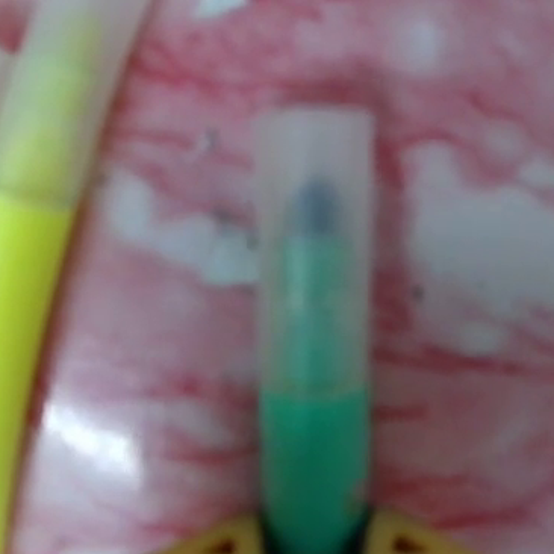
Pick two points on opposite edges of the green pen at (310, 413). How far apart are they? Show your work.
Actual size ~ 1.4 cm
Edges: (261, 414), (369, 413)
Apparent size = sqrt((369 - 261)**2 + (414 - 413)**2) = 108 px
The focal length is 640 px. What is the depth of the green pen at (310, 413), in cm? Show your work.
Distance = focal length * actual size / apparent size = 640 * 1.4 / 108 = 8.3 cm
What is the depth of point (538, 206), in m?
0.089
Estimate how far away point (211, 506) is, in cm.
9.3
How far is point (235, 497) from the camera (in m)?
0.093
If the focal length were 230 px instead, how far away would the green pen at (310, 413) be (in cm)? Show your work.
Distance = focal length * actual size / apparent size = 230 * 1.4 / 108 = 3.0 cm
